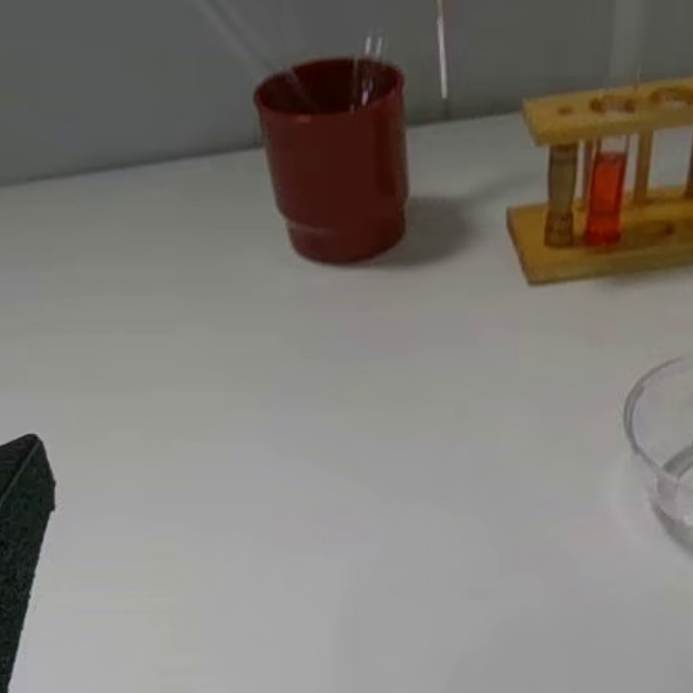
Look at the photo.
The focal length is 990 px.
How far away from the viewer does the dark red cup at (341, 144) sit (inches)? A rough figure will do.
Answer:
about 20 in
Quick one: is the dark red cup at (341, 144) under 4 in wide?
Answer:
yep
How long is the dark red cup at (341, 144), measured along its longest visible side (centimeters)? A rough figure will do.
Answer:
about 11 cm
